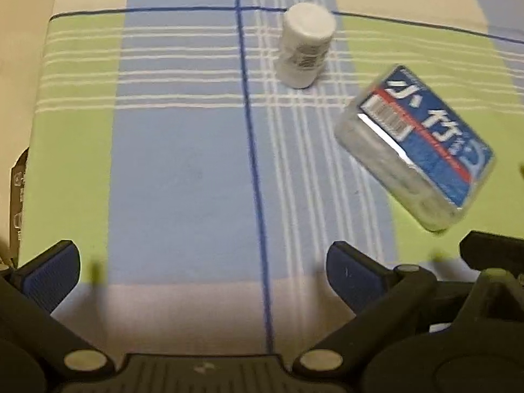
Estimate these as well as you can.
<question>In image coordinates, must the blue label move up or down to reach the small white bottle? Return JSON.</question>
<answer>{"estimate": "up"}</answer>
<question>Across the image, toward the small white bottle, which way does the blue label need to go? Left or right? Return JSON.</question>
<answer>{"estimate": "left"}</answer>
<question>Based on the photo, is the small white bottle narrow enough to grip with fingers that open to 6 cm? Return JSON.</question>
<answer>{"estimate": true}</answer>
